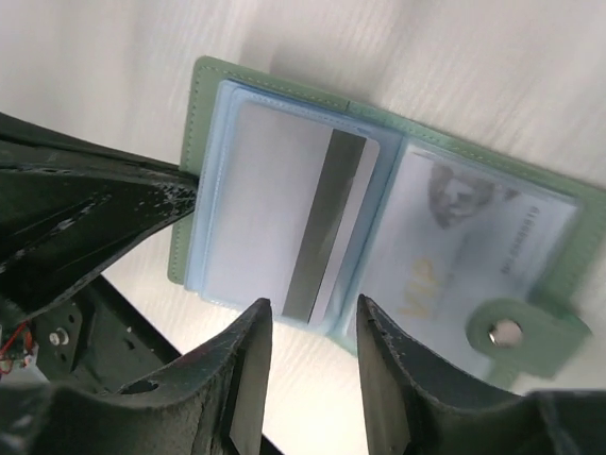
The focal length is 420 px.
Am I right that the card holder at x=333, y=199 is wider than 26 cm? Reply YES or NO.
NO

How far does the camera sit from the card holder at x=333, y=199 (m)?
around 0.164 m

